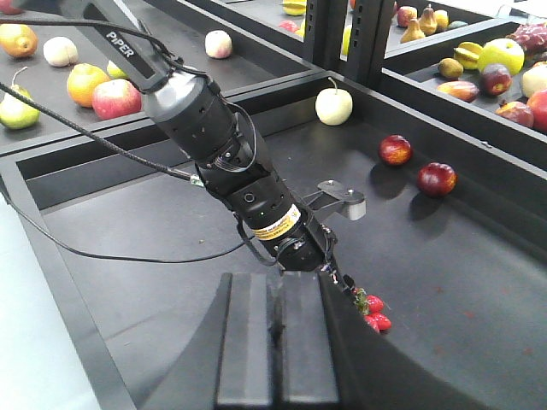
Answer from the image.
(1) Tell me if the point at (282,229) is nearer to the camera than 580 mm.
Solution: Yes.
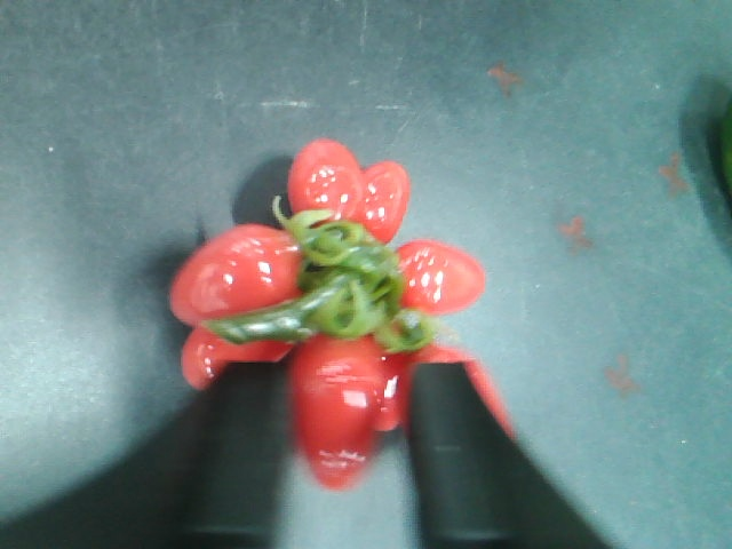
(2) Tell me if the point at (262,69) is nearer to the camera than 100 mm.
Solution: No.
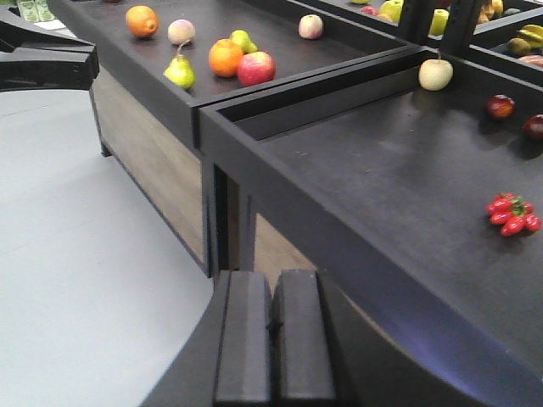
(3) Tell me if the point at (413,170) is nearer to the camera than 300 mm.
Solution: No.
